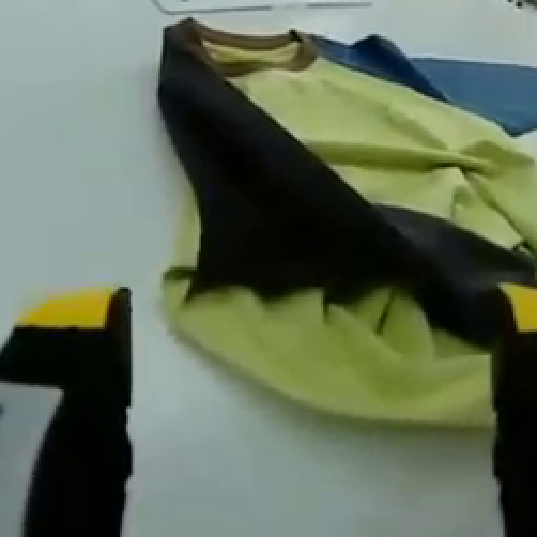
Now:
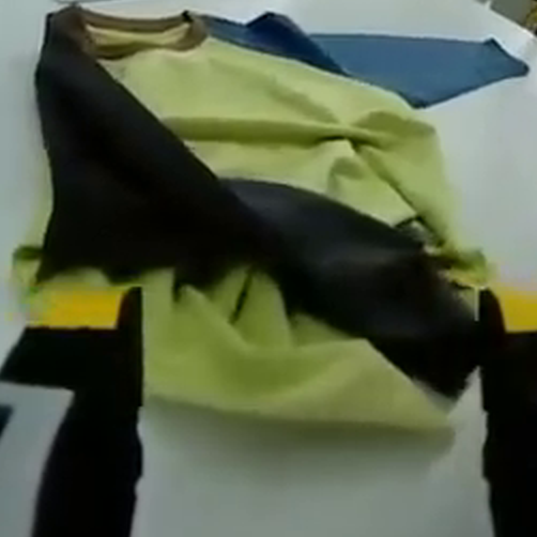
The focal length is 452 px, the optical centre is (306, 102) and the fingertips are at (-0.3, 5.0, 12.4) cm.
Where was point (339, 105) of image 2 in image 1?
[446, 132]
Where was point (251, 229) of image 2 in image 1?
[400, 254]
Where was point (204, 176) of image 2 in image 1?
[354, 202]
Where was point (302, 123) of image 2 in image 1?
[417, 149]
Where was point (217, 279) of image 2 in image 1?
[360, 298]
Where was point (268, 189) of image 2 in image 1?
[406, 215]
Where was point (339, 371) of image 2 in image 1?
[472, 383]
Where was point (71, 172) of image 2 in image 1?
[214, 192]
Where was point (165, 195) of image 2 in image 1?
[307, 218]
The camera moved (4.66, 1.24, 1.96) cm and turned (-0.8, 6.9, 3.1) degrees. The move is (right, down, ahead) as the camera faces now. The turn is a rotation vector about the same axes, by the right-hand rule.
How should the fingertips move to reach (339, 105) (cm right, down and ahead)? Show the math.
In image 1: (446, 132)
Lens distortion: too large to triangulate
Depth ≈ 35.2 cm
Right of the camera = (x − centre x) × depth ÷ focal length = (339 − 306) × 35.2 ÷ 452 = 2.6 cm
Down from the camera = (y − centre y) × depth ÷ focal length = (105 − 102) × 35.2 ÷ 452 = 0.2 cm
Offset = (right, down, depth) − fingertips = (2.6, 0.2, 35.2) − (-0.3, 5.0, 12.4) = (2.9, -4.8, 22.8) cm
Between the fingers? no
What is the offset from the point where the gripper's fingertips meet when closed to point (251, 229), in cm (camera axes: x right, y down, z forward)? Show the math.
In image 1: (400, 254)
Lens distortion: too large to triangulate
Depth ≈ 18.5 cm
Right of the camera ≈ -2.3 cm
Down from the camera ≈ 5.4 cm
Offset = (right, down, depth) − fingertips = (-2.3, 5.4, 18.5) − (-0.3, 5.0, 12.4) = (-2.0, 0.4, 6.1) cm
Between the fingers? no
